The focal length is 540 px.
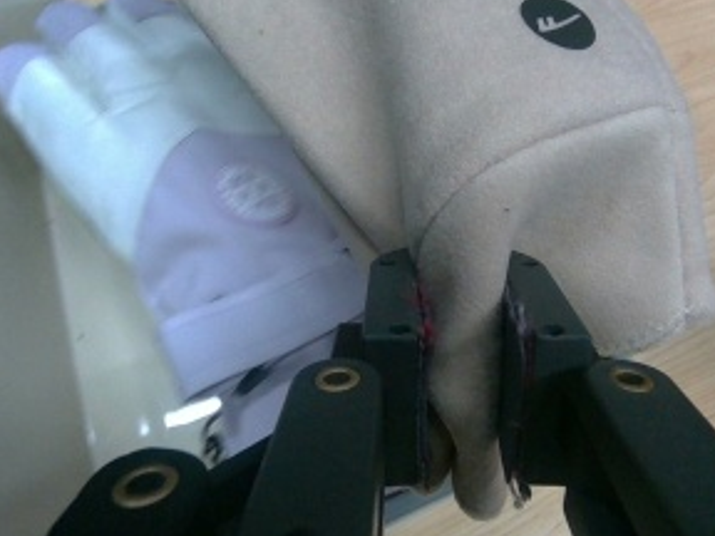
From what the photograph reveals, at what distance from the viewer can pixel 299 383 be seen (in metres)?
0.072

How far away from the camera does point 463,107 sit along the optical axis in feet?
0.320

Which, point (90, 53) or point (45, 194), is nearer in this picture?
point (90, 53)

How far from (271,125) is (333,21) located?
90mm

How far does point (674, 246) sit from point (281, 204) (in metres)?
0.123

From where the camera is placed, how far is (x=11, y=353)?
7.57 inches

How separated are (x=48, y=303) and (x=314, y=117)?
0.587 ft

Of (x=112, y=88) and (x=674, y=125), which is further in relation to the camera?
(x=112, y=88)

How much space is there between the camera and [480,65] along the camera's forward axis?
0.101 metres

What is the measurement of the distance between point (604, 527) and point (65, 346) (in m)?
0.231

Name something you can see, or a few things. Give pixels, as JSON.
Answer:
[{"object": "black round label", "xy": [557, 21]}]

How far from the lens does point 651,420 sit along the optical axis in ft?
0.200

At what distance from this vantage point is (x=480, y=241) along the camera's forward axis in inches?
3.66

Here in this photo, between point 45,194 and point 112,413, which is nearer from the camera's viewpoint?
point 112,413

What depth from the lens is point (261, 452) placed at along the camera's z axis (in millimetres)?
71

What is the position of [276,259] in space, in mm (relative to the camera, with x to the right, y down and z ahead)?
(-26, -3, 179)

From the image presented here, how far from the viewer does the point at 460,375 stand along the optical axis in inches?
3.61

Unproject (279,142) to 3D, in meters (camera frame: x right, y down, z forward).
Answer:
(-0.028, -0.046, 0.202)
